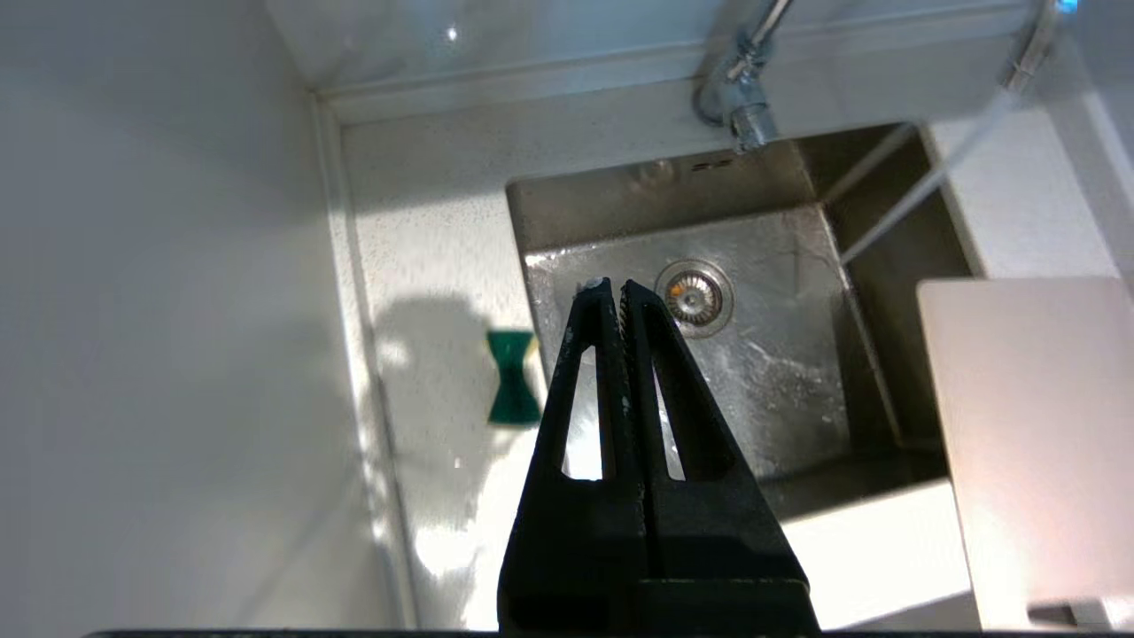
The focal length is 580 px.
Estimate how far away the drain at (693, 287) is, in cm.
85.2
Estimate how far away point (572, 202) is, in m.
0.738
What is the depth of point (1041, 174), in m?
0.713
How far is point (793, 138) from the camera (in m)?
0.701
